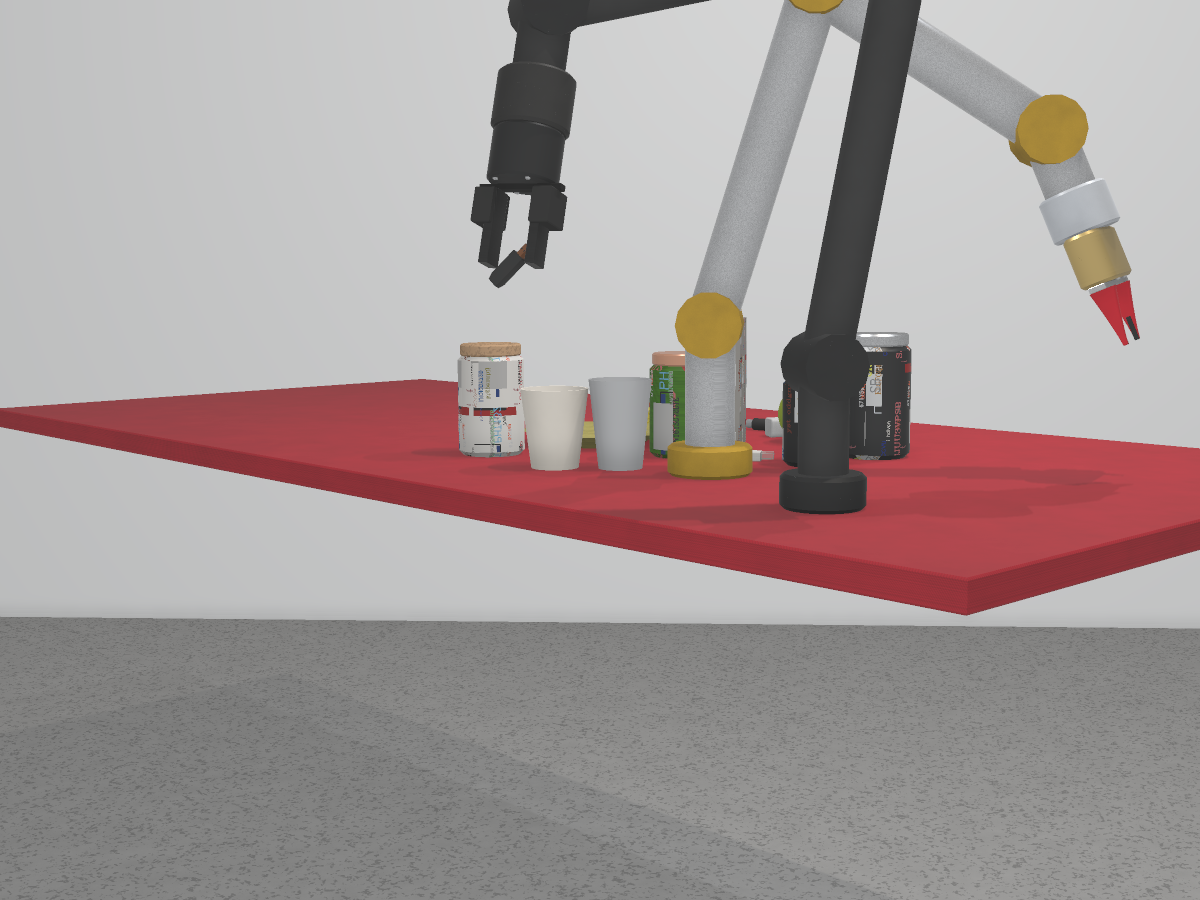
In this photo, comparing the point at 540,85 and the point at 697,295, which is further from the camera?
the point at 697,295

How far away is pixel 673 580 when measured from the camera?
14.503 ft

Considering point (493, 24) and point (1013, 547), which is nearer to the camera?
point (1013, 547)

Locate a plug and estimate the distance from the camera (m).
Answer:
(508, 267), 1.393 m

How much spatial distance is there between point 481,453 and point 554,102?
61.1 cm

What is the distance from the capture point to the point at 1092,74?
13.679 feet

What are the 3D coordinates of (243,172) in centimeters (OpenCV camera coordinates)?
(-102.3, -79.6, 435.5)

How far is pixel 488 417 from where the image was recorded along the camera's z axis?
188.7 cm

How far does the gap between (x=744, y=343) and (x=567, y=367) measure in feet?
7.797

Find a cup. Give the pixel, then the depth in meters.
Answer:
(554, 425), 1.763 meters

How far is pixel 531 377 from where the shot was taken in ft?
14.350

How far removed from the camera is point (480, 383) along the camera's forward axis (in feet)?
6.179

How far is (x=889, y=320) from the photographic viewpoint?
14.067 feet

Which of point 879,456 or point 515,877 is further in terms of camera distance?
point 515,877

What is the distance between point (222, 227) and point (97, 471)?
819 mm

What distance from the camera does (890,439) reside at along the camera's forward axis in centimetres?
184.3

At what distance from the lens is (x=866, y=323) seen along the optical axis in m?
4.293

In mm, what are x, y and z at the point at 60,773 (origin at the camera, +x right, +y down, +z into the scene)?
(-1123, 674, 3159)

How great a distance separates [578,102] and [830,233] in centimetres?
293.0
